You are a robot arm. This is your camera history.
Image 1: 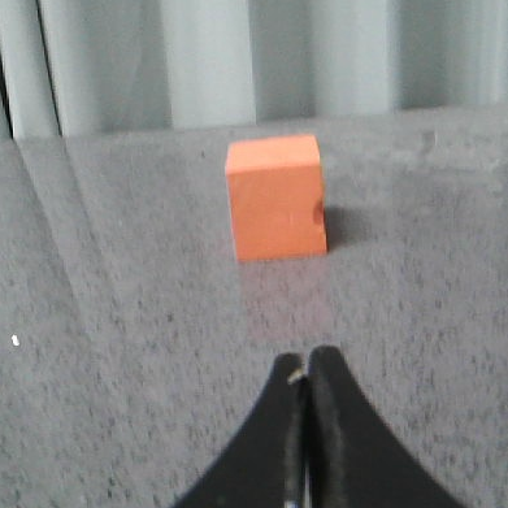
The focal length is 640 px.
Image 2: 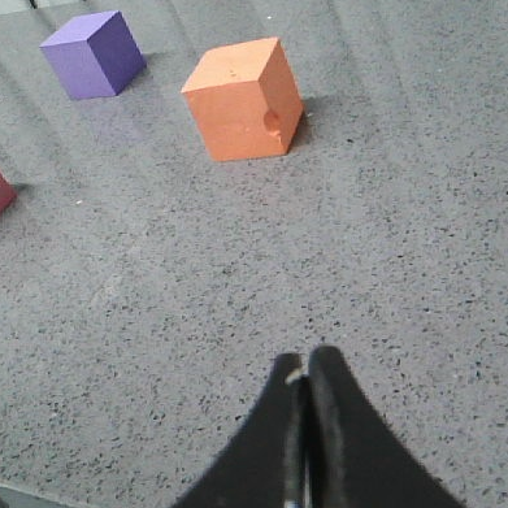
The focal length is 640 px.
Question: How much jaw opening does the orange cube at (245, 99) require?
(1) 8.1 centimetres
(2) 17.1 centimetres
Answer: 1

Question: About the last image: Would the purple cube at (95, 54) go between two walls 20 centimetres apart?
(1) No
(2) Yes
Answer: 2

